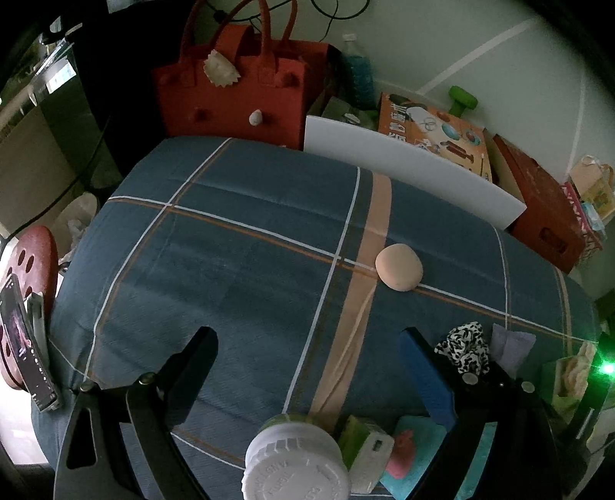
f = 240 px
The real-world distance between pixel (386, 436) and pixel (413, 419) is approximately 6.9 cm.
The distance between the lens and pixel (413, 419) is 15.6 cm.
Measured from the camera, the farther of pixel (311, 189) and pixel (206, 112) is pixel (206, 112).
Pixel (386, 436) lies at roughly 11.1 cm from the camera.
